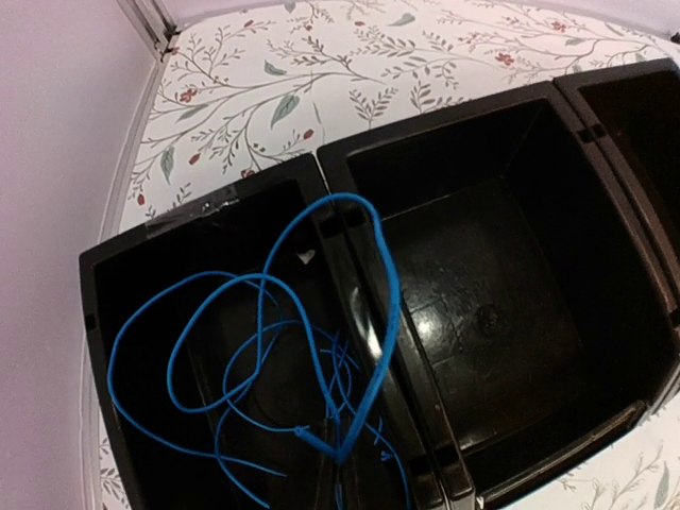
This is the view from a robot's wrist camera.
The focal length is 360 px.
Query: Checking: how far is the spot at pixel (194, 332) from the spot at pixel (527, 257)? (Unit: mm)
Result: Approximately 203 millimetres
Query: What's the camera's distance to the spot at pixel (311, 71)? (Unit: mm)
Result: Approximately 256 millimetres
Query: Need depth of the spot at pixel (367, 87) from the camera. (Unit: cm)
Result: Approximately 24.5 centimetres
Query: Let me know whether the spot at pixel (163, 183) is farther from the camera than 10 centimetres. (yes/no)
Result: Yes
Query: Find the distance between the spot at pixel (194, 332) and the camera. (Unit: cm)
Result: Approximately 20.2 centimetres
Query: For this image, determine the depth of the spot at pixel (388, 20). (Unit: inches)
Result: Approximately 10.5 inches
